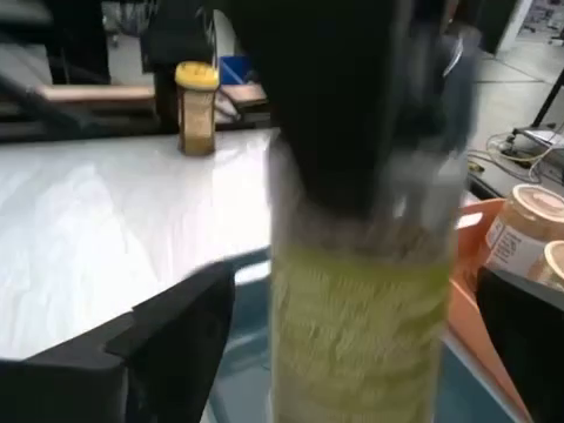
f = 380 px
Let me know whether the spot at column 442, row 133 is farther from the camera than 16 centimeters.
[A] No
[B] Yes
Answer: A
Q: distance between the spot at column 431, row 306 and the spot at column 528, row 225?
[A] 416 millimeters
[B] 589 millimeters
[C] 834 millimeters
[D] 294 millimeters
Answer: D
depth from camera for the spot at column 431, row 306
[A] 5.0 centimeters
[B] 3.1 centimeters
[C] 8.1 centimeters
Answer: C
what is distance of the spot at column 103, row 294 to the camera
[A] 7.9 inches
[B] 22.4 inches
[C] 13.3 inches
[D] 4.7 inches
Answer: C
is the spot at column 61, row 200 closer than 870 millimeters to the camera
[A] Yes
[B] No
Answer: A
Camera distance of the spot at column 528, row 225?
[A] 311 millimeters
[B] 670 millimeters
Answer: A
